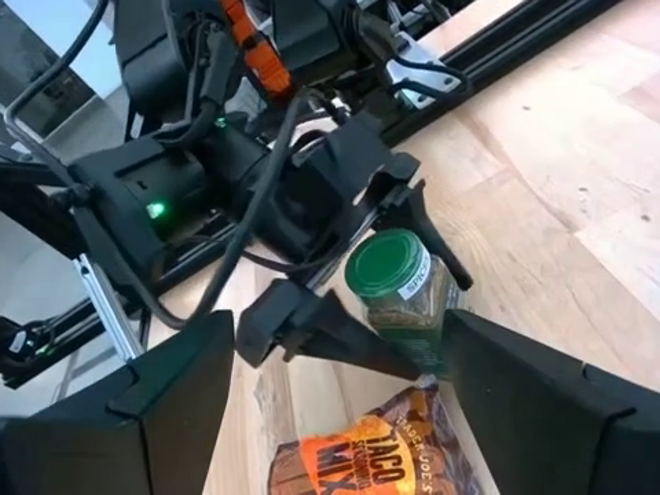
How far should you strafe to line up with the green-lidded spice jar at (399, 281)? Use centimeters. 4.2 to the right
How far ahead of the fingertips, along the approach axis, is the green-lidded spice jar at (399, 281)? Use centimeters. Digits only. 10.5
